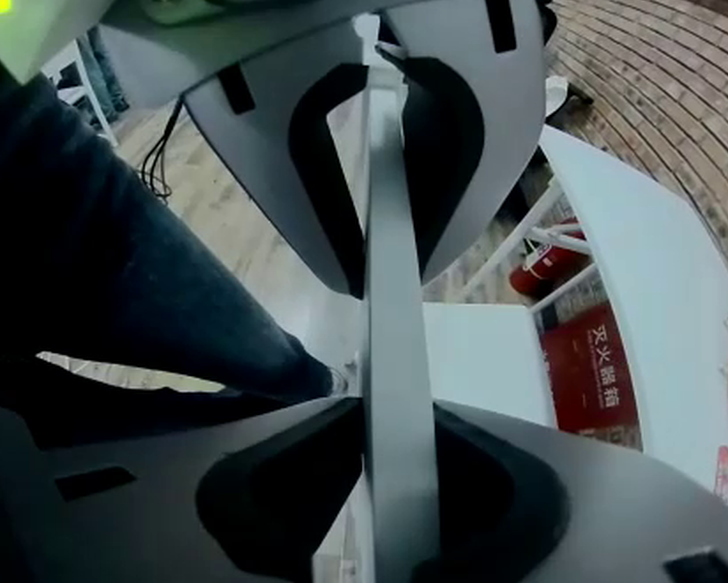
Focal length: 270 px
Compared with the point at (536, 230), is the point at (500, 87) closer to the camera? (Y/N) -> Y
How far off is the point at (591, 336) from the point at (536, 230) (mm)? -> 339 mm
How far does the point at (488, 212) lie from the point of view of this shot (mm)? -> 91 mm
Is it more than 100 mm from the camera to the point at (509, 168)? (Y/N) -> N
Could you estimate how far the point at (591, 336) is from the camera (mm)? -> 583 mm
Can you tell how far the point at (246, 274) is from the camera (mm)? -> 985 mm
I want to know how far the point at (525, 283) is from the camera. Give it in mm. -> 972 mm
